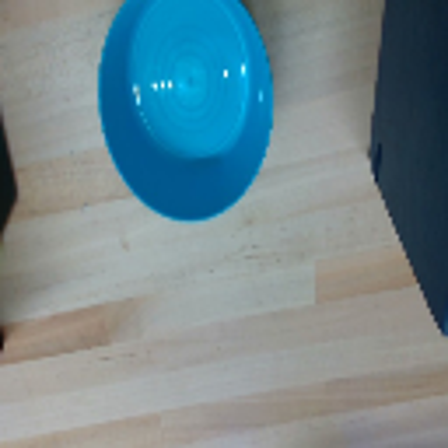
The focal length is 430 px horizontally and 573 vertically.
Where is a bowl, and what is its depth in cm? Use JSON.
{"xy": [190, 141], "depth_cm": 34.2}
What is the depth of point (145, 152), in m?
0.335
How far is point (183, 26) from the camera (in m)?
0.314
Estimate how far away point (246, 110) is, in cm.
33.2
